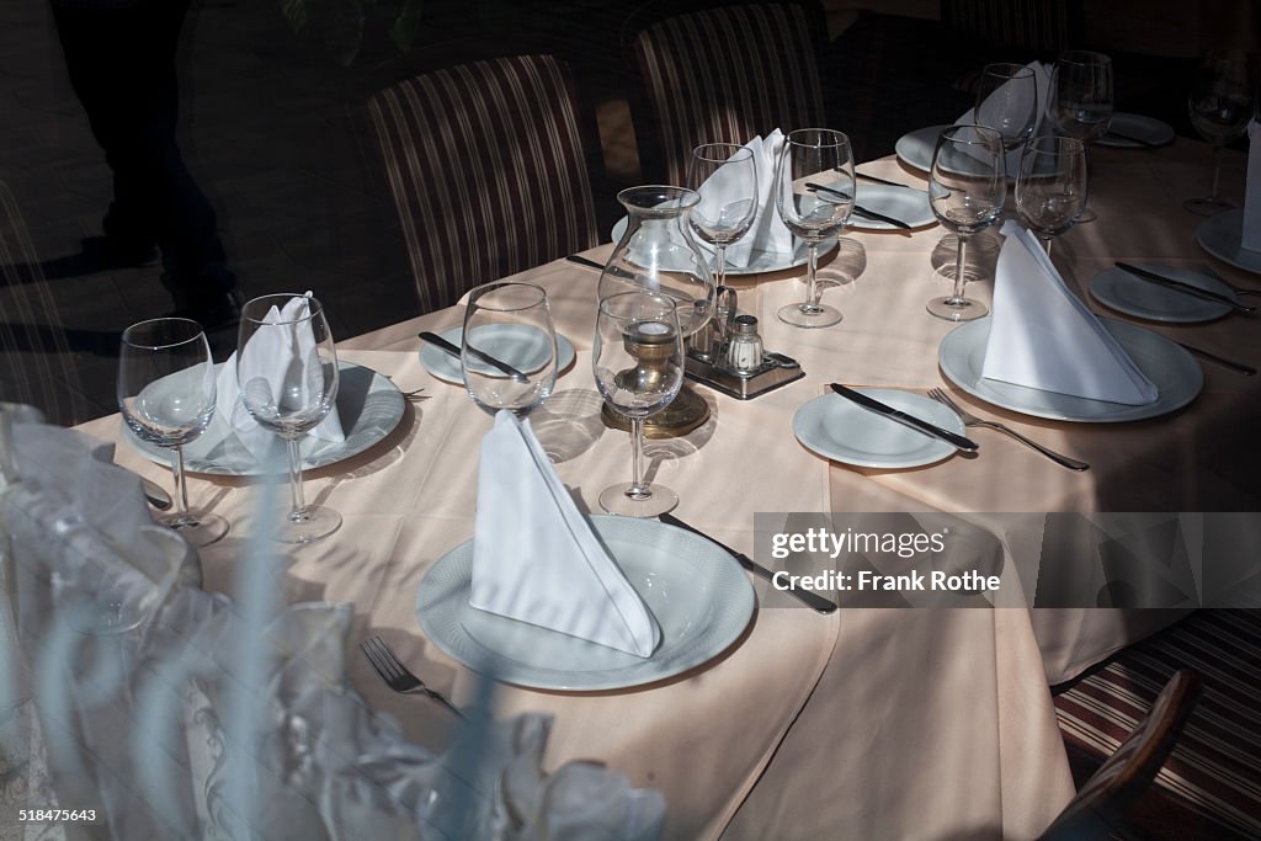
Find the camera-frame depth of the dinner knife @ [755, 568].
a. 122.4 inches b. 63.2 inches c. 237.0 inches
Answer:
b. 63.2 inches
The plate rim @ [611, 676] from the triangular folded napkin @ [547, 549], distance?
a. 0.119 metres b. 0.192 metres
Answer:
a. 0.119 metres
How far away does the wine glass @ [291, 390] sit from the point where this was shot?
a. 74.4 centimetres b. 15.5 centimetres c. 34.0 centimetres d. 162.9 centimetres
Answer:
d. 162.9 centimetres
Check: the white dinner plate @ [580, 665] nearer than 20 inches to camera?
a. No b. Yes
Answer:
a. No
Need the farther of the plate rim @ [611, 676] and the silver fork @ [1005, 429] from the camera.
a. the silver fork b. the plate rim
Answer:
a. the silver fork
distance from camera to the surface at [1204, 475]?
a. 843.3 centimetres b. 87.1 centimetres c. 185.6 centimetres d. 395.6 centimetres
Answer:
c. 185.6 centimetres
